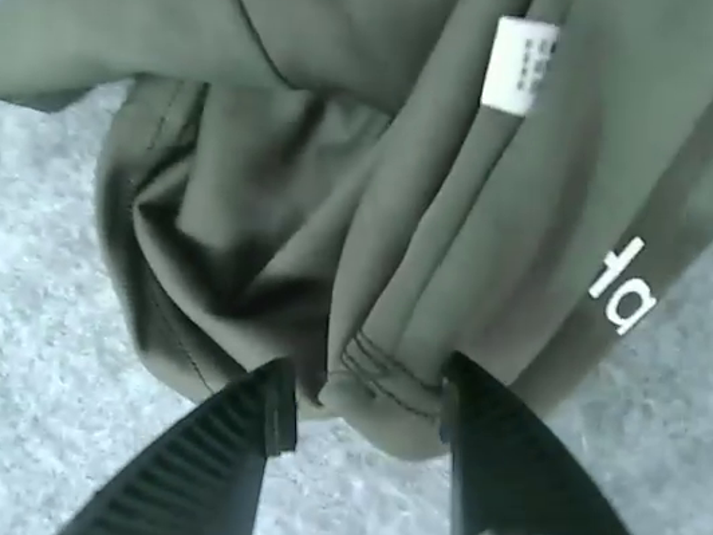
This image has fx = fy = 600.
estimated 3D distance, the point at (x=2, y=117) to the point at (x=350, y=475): 15.5 cm
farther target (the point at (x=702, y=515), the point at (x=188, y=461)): the point at (x=702, y=515)
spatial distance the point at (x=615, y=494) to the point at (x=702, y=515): 3.0 cm
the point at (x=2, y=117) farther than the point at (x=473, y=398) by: 5.8 cm
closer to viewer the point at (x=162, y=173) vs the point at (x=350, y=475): the point at (x=162, y=173)
